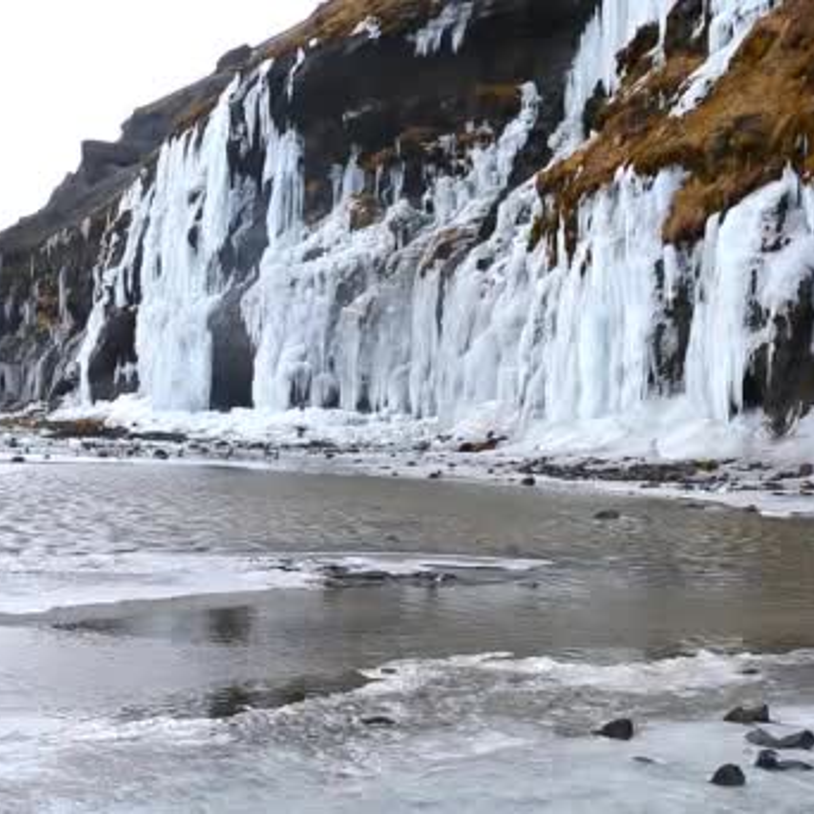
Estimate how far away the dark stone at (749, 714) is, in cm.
773.4
